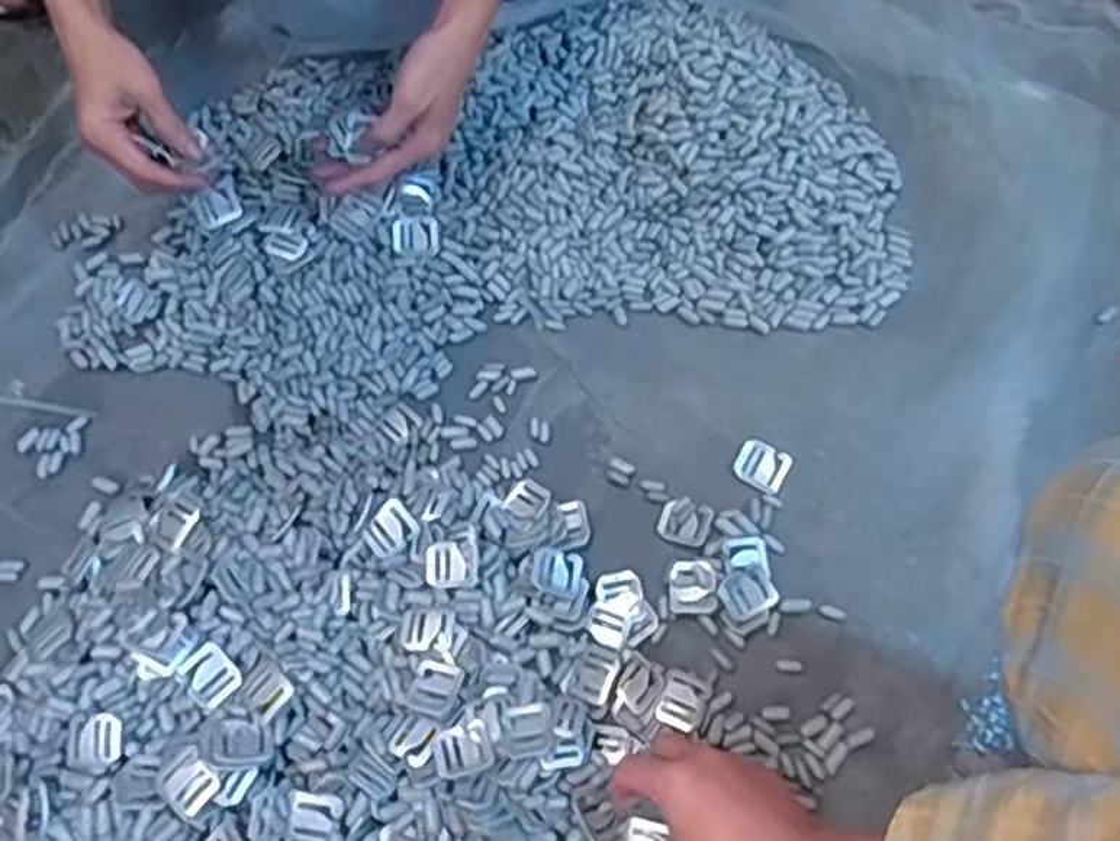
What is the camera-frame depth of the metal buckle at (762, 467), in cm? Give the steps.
Opposite edges: (737, 454), (785, 478)
Real span across the view ~ 3.8 cm
Span in pixels = sqrt((785 - 737)**2 + (478 - 454)**2) = 54 px
Focal length ~ 900 px
Distance = focal length * real span / span in pixels = 900 * 3.8 / 54 = 63.3 cm
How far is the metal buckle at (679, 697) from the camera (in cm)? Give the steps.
Opposite edges: (690, 673), (674, 729)
Real span across the view ~ 3.7 cm
Span in pixels = sqrt((690 - 674)**2 + (729 - 673)**2) = 58 px
Distance = focal length * real span / span in pixels = 900 * 3.7 / 58 = 57.4 cm
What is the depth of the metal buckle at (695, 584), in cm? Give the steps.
Opposite edges: (692, 560), (692, 615)
Real span across the view ~ 3.7 cm
Span in pixels = 615 - 560 = 55 px
Distance = focal length * real span / span in pixels = 900 * 3.7 / 55 = 60.5 cm
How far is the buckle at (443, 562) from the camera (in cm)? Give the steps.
Opposite edges: (446, 541), (446, 588)
Real span across the view ~ 3.2 cm
Span in pixels = 588 - 541 = 47 px
Distance = focal length * real span / span in pixels = 900 * 3.2 / 47 = 61.3 cm
